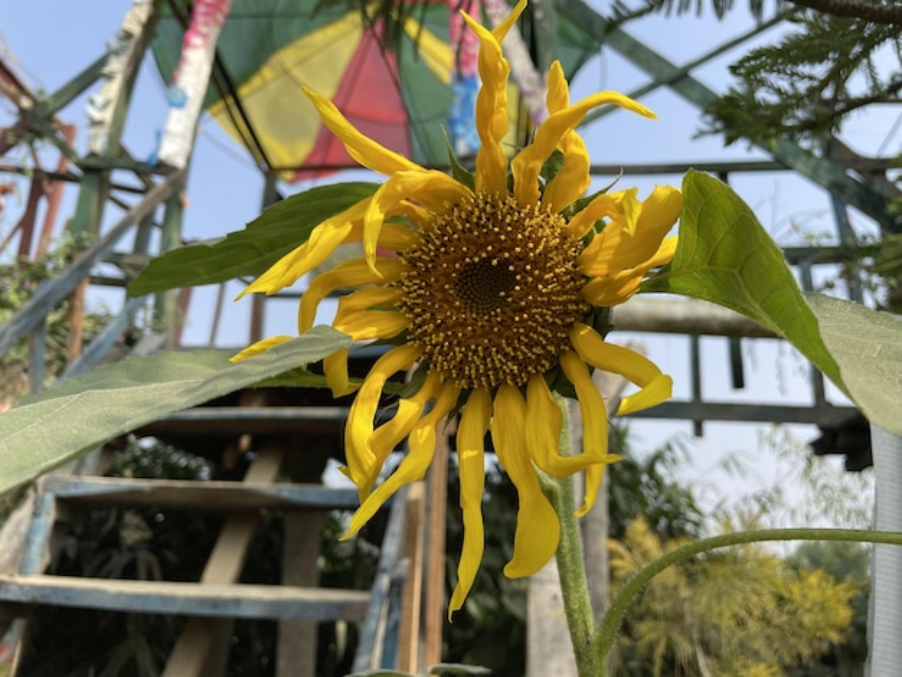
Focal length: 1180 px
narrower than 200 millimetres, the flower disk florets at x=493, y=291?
yes
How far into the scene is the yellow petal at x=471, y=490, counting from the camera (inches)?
16.4
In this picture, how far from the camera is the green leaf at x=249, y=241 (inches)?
17.0
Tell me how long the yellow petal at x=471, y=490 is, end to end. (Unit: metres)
0.081
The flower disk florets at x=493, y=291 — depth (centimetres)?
44.2
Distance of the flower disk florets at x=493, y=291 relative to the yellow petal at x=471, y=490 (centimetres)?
7.6
